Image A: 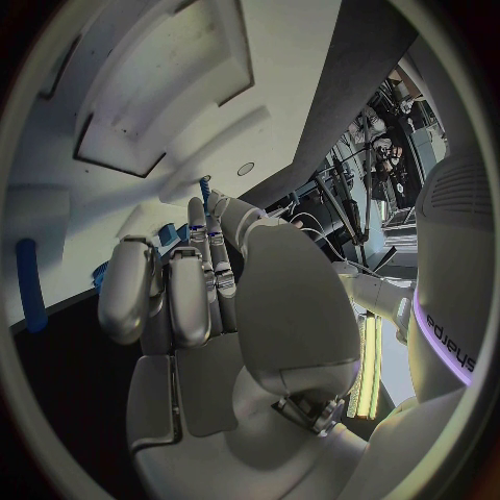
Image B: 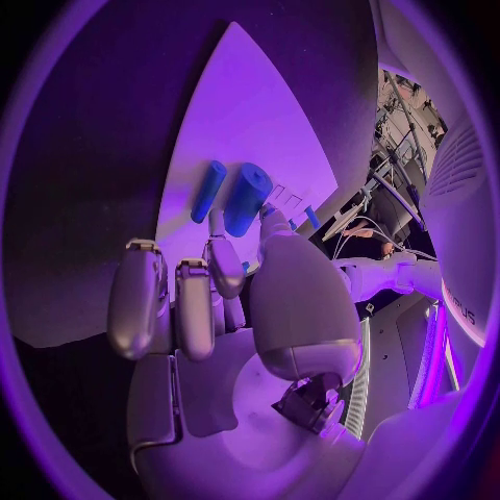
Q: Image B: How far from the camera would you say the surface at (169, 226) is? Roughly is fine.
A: 13 cm
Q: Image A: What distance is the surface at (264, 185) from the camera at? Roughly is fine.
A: 29 cm
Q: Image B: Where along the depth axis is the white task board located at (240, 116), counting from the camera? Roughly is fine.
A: 9 cm
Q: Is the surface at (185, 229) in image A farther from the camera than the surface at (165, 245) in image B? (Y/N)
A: Y
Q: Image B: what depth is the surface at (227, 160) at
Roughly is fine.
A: 11 cm
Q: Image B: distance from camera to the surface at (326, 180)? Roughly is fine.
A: 25 cm
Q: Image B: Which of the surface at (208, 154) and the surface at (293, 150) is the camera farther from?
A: the surface at (293, 150)
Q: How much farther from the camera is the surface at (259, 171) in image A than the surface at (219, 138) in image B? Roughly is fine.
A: 11 cm
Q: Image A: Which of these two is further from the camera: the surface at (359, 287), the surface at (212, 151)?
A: the surface at (359, 287)
